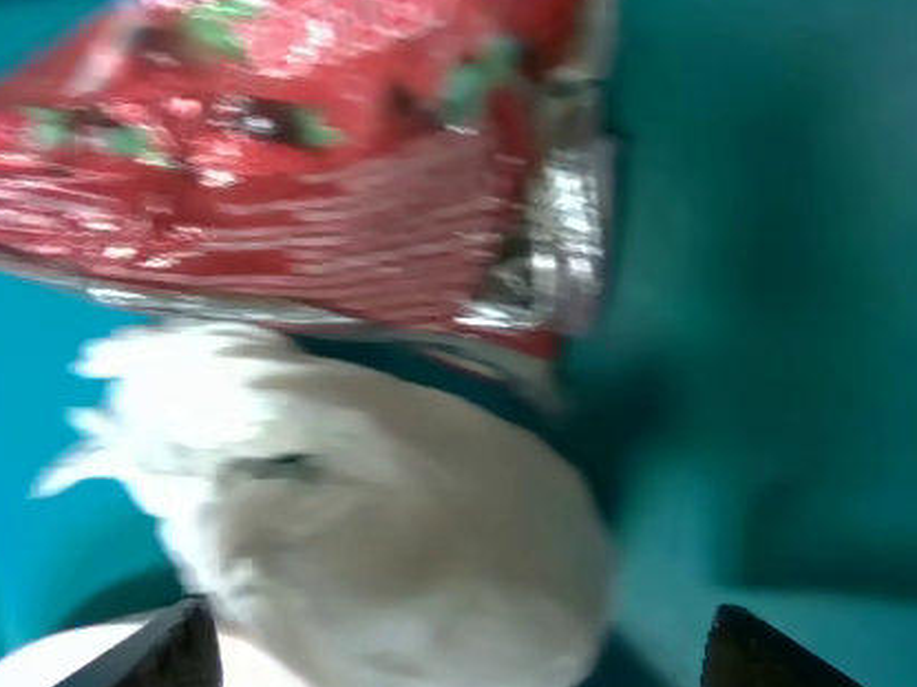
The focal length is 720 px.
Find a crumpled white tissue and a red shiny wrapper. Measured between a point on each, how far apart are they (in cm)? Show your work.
Crumpled white tissue: at (376, 537), depth ≈ 9.2 cm
Red shiny wrapper: at (246, 138), depth ≈ 9.4 cm
Offset across the image ≈ 5.5 cm
Depth offset = 9.4 - 9.2 = 0.2 cm
Total distance = sqrt(offset across the image^2 + depth offset^2) = sqrt(5.5^2 + 0.2^2) = 5.5 cm
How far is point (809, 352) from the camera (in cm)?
9.8
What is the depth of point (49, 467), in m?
0.146
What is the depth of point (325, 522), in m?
0.093
